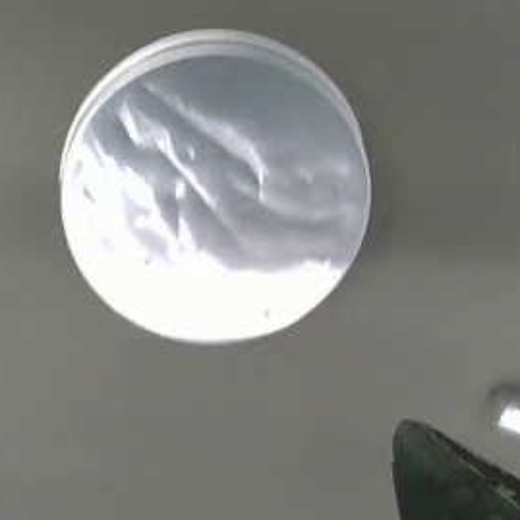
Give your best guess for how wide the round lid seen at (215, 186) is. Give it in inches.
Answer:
3.2
